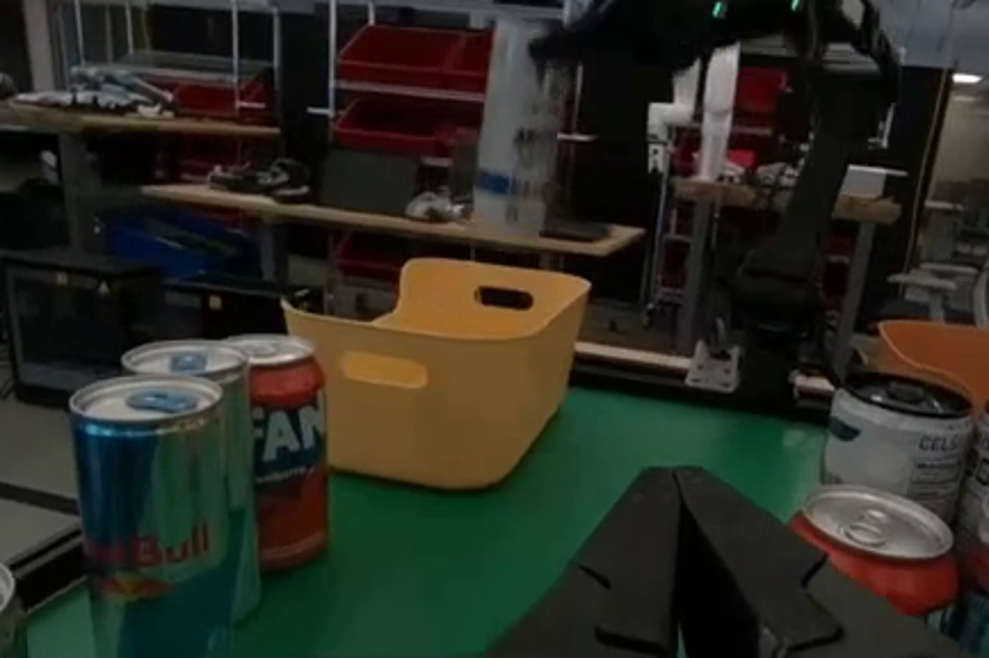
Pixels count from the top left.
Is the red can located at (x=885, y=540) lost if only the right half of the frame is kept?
no
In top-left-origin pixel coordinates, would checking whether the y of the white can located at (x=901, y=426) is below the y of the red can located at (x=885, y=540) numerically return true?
yes
